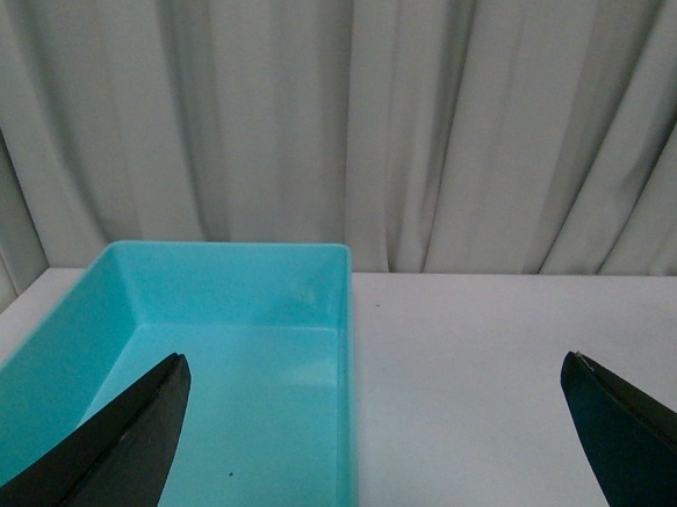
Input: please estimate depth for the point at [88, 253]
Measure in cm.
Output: 58.1 centimetres.
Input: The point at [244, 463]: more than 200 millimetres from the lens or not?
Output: Yes.
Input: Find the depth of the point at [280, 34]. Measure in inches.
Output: 17.2 inches.
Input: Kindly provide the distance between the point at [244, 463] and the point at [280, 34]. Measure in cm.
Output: 38.1 centimetres.
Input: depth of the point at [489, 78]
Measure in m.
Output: 0.455 metres.
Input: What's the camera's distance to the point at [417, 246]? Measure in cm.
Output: 58.6 centimetres.
